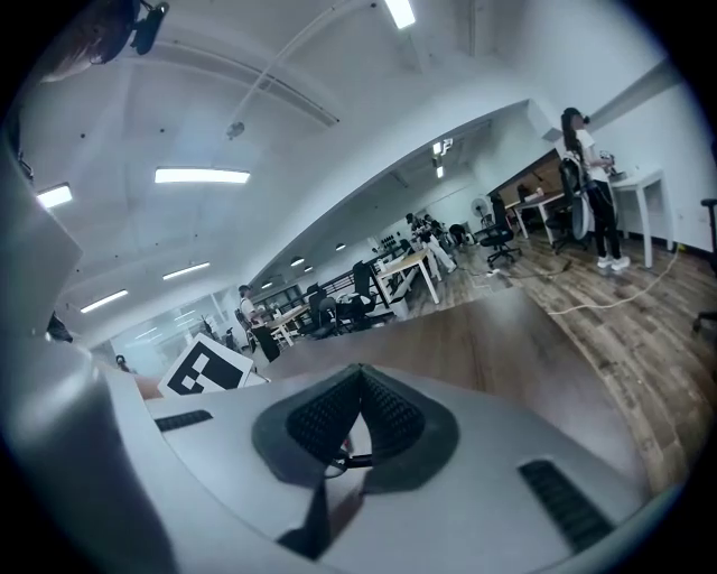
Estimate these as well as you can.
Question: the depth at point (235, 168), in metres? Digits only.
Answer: 2.290

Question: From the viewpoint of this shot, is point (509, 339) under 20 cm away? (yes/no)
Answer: No.

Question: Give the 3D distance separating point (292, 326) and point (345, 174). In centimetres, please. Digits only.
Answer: 369.4

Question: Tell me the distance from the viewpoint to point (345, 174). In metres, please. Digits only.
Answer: 2.511

